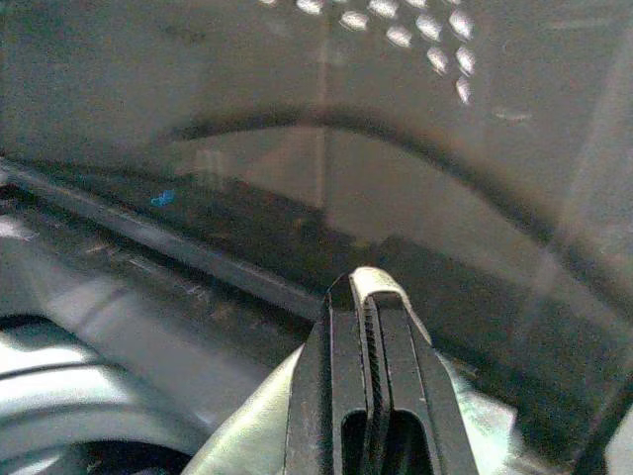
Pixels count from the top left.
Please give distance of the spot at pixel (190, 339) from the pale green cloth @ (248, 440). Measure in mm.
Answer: 128 millimeters
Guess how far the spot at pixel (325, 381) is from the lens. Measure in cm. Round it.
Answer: 7 centimeters
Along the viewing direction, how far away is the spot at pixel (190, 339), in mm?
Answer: 207 millimeters
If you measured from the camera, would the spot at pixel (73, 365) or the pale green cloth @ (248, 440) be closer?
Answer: the pale green cloth @ (248, 440)
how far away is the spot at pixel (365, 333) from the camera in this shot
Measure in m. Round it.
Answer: 0.08 meters
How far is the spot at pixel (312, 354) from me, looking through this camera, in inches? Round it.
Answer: 3 inches
